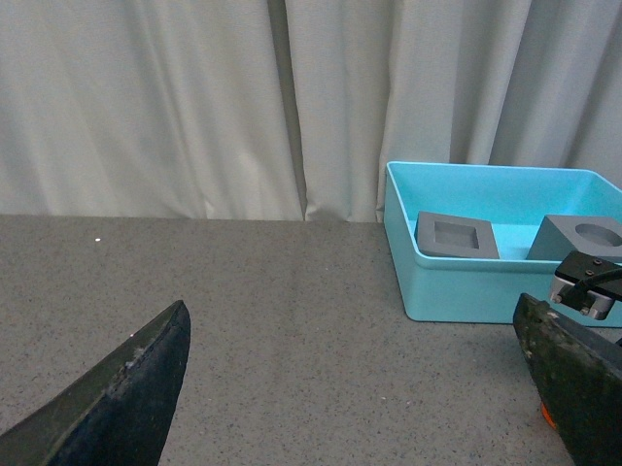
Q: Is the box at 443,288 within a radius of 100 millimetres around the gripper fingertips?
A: No
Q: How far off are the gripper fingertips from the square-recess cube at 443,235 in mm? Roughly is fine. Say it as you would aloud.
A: Four hundred seventeen millimetres
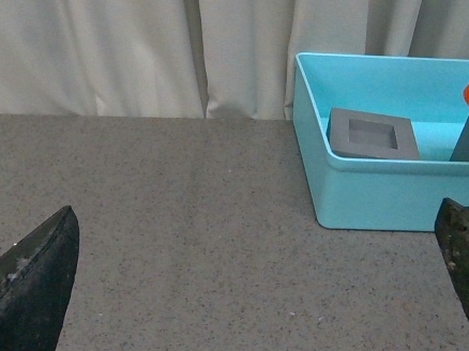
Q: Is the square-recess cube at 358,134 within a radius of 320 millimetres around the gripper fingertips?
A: No
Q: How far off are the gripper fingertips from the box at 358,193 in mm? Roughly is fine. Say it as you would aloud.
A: Three hundred forty-eight millimetres
